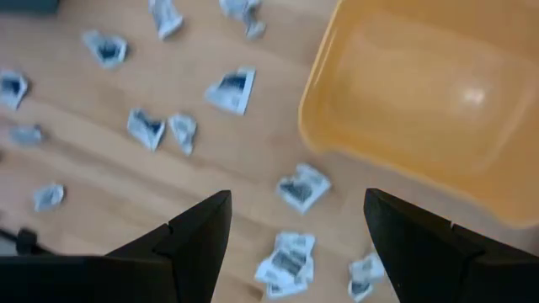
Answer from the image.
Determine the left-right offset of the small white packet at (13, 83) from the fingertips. 350 mm left
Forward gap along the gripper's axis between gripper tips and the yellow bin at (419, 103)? 168 mm
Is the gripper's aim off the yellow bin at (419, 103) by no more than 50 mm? No
